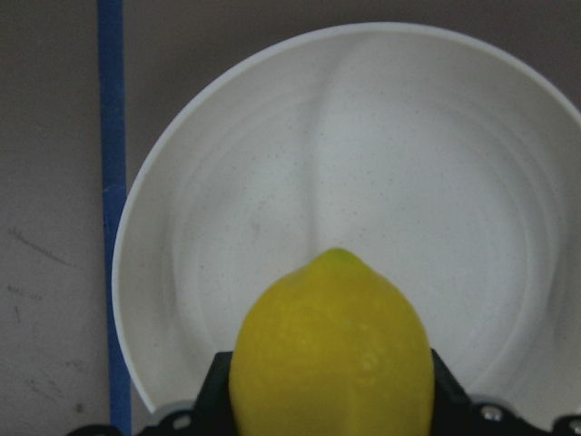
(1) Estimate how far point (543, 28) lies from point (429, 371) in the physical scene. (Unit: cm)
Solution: 14.1 cm
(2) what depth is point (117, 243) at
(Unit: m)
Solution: 0.153 m
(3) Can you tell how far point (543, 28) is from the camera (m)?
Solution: 0.168 m
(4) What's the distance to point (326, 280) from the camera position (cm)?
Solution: 13.2 cm
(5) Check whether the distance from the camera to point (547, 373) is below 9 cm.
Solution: No
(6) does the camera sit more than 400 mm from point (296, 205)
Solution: No
